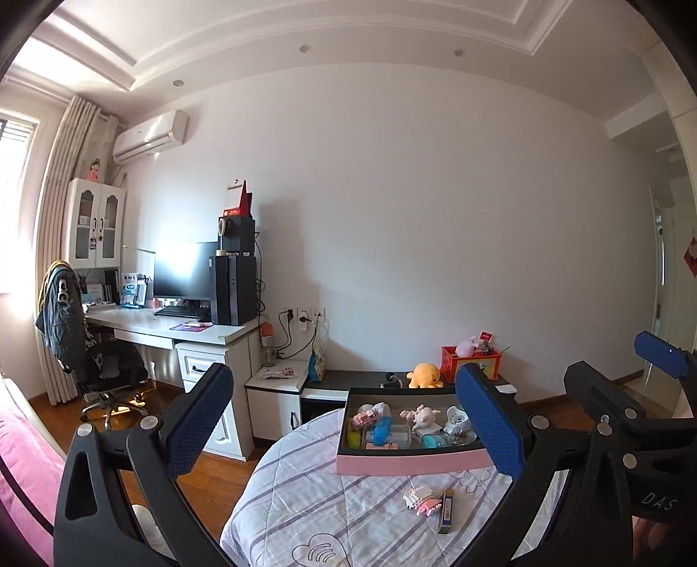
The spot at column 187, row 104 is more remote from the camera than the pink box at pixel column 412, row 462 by 1.30 m.
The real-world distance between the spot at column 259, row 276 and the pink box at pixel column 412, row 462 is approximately 1.48 m.
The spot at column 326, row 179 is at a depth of 1.60 m.
